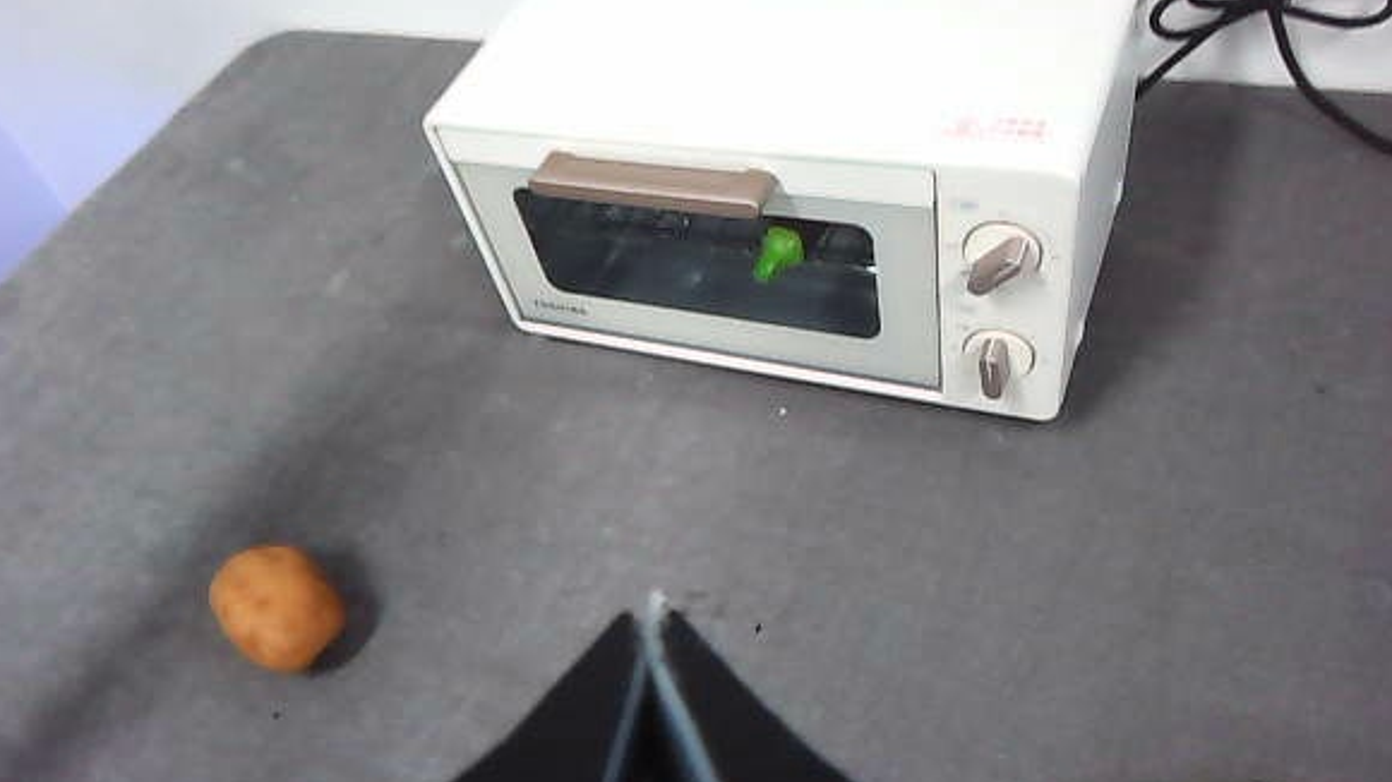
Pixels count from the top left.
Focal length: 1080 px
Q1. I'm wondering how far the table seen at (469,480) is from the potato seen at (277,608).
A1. 14.8 cm

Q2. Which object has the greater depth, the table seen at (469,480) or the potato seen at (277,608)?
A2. the table

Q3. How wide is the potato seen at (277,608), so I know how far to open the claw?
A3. 8.4 cm

